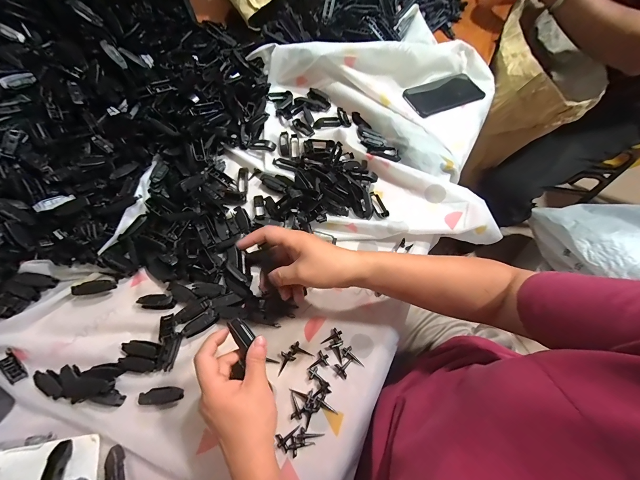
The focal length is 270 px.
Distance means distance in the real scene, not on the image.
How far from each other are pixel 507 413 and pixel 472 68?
0.633 m

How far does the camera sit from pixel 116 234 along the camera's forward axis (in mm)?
397

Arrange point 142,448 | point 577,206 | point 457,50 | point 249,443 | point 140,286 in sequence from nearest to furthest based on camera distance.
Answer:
point 249,443, point 142,448, point 140,286, point 457,50, point 577,206

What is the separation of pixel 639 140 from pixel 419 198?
680 millimetres

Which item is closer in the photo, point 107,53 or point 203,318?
point 203,318

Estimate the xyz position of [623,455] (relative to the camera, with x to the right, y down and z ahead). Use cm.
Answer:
(18.2, 12.9, 16.2)

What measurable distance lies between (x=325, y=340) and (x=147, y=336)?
248mm

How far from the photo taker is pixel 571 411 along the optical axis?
0.615 ft

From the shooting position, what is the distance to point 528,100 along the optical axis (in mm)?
534

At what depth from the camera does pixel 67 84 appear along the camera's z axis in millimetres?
456

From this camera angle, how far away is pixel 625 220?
0.687 meters

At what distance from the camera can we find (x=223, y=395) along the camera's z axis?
253 millimetres

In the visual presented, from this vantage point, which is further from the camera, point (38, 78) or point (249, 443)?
point (38, 78)

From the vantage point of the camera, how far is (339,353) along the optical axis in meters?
0.368

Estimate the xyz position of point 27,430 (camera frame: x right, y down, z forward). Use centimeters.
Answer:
(-35.5, 23.1, 32.8)

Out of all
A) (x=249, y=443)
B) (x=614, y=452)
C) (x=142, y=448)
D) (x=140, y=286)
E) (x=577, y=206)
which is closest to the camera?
(x=614, y=452)

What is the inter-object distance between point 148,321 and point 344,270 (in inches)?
11.73

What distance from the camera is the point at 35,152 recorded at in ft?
1.382

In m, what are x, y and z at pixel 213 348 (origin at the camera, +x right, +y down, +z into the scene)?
(-0.108, 0.110, 0.274)

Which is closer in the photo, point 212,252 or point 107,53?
point 212,252

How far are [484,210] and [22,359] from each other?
27.36 inches

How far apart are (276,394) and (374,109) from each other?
0.498 m

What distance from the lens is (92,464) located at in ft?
1.032
